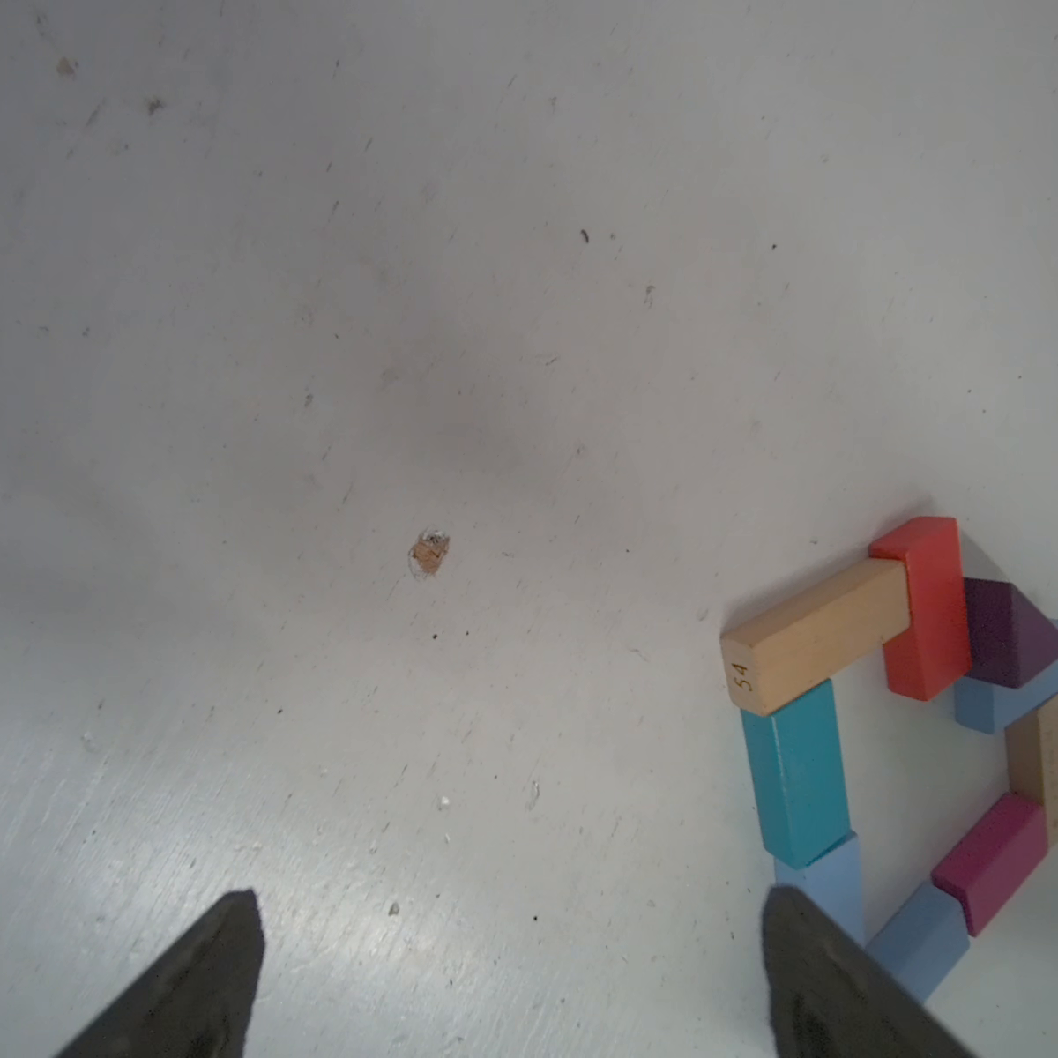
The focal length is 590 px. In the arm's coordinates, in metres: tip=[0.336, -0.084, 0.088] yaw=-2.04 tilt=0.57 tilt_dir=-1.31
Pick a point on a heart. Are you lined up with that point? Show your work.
Heart: at (816, 636)
Going straight down, the gripper lands at: (354, 733)
Offset right in the image ≈ 0.156 m
Offset up in the image ≈ 0.013 m
Image right, in the arm's axes = (cos(yaw), sin(yaw)) = (cos(-2.04), sin(-2.04)) = (-0.452, -0.892)
Image up, in the arm's axes = (-sin(yaw), cos(yaw)) = (0.892, -0.452)
Move = offset right × image right + offset up × image up = 0.156 × (-0.452, -0.892) + 0.013 × (0.892, -0.452) = (-0.059, -0.145) m
New position = tip + move = (0.336, -0.084) + (-0.059, -0.145) = (0.277, -0.229) m
Distance to move = √((-0.059)² + (-0.145)²) = 0.157 m
Lined up (within 0.02 m)? 0.157 ≥ 0.02, so no
